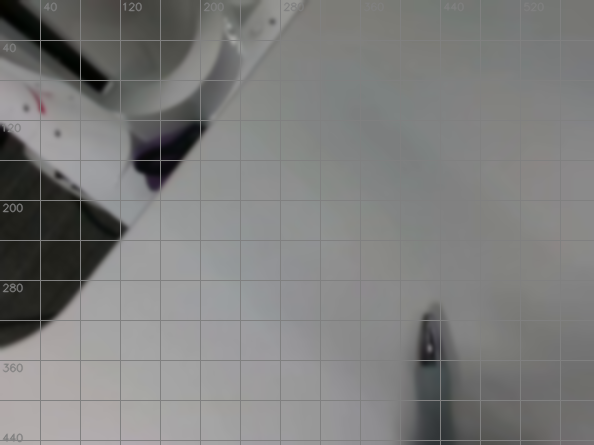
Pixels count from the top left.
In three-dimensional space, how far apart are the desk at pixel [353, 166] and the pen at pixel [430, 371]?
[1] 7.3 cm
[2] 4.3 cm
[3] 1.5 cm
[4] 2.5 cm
[1] 7.3 cm
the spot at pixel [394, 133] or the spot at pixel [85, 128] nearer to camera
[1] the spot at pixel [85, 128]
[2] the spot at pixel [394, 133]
[2] the spot at pixel [394, 133]
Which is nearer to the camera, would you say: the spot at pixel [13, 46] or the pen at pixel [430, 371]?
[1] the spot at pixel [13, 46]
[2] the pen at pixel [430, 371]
[2] the pen at pixel [430, 371]
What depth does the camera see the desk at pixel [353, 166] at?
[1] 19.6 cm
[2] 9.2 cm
[1] 19.6 cm
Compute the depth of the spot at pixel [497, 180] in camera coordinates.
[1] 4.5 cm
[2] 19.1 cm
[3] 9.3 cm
[2] 19.1 cm
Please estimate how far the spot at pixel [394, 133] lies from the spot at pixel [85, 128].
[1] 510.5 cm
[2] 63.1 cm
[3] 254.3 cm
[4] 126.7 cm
[2] 63.1 cm
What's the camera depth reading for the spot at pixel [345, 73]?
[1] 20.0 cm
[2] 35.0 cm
[1] 20.0 cm
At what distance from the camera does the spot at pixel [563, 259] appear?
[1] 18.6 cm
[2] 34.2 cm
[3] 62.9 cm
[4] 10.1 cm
[1] 18.6 cm
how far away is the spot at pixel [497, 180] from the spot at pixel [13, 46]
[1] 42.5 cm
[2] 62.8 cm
[1] 42.5 cm
